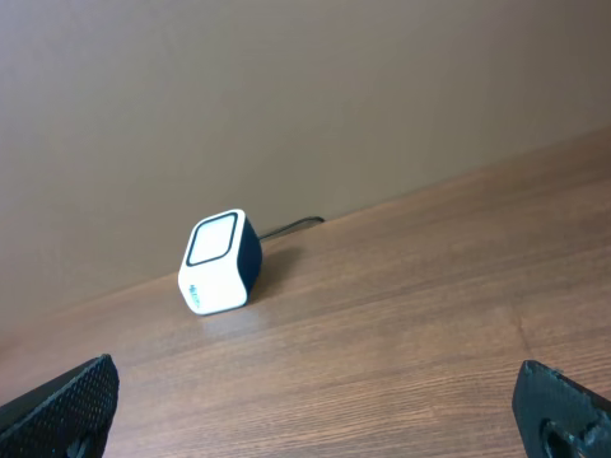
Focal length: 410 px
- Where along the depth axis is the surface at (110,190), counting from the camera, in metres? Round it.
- Maybe 0.66 m.
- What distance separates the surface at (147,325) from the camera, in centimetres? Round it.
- The depth is 59 cm.
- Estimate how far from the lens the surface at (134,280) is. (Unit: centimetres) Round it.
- About 74 cm from the camera.
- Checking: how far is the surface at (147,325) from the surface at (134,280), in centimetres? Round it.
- About 18 cm apart.
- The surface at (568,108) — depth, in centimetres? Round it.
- 53 cm or so.
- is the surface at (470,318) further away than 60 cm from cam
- no
